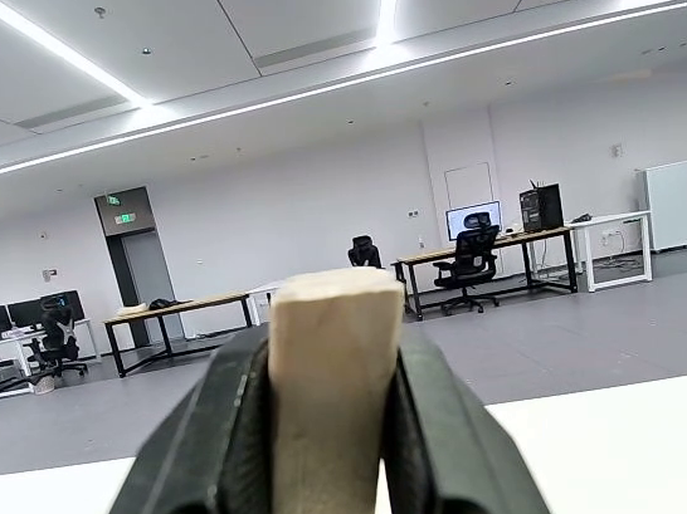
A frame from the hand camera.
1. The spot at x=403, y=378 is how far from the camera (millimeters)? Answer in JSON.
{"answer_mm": 69}
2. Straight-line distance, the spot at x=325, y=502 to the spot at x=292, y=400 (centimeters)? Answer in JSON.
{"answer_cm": 2.3}
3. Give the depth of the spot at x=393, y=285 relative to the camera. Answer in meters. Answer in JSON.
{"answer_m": 0.070}
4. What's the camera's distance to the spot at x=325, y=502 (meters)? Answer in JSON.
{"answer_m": 0.073}
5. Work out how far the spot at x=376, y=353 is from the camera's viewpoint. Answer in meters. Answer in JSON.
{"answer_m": 0.069}
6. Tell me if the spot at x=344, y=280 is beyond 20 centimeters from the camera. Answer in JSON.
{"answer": false}
